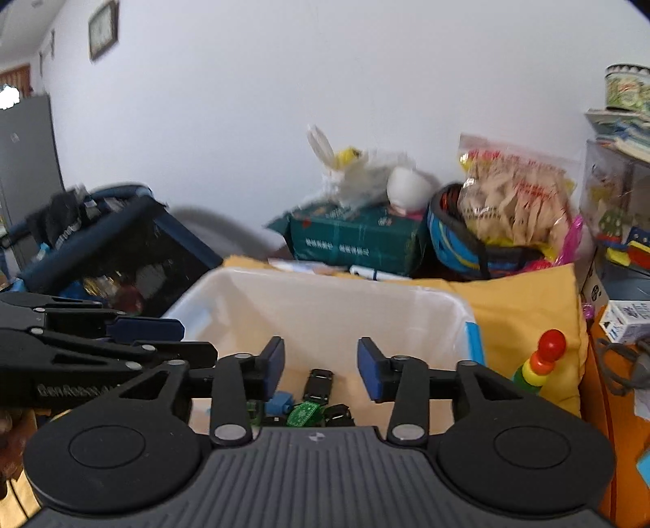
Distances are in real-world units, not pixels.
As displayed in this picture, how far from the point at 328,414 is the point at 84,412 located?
26.0 centimetres

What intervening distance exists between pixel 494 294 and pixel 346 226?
0.283 metres

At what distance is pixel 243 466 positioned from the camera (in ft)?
0.148

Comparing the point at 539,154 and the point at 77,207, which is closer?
the point at 539,154

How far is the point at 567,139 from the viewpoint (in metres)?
0.405

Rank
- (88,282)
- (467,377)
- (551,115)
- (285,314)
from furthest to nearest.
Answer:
(88,282), (551,115), (285,314), (467,377)

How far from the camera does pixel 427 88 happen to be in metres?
0.500

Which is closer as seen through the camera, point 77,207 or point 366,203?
point 366,203

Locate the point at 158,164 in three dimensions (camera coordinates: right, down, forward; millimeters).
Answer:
(-581, -391, 915)

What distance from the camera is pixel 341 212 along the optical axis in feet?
1.929

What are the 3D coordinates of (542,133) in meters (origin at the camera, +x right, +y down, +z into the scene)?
(0.430, -0.275, 0.430)

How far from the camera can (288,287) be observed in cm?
30.1

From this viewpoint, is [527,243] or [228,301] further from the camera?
[527,243]

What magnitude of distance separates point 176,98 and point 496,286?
0.965 m

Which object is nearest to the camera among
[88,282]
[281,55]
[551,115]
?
[551,115]

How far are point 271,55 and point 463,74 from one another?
1.443 ft

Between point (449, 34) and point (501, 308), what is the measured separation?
20.31 inches

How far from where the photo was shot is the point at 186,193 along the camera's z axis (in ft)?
3.060

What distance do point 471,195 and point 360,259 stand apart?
0.230 meters

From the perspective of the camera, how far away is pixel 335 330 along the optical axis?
0.308m

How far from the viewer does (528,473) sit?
0.120 feet

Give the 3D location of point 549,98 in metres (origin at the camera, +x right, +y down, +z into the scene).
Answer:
(0.434, -0.339, 0.385)

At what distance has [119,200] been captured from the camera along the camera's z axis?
0.824 metres
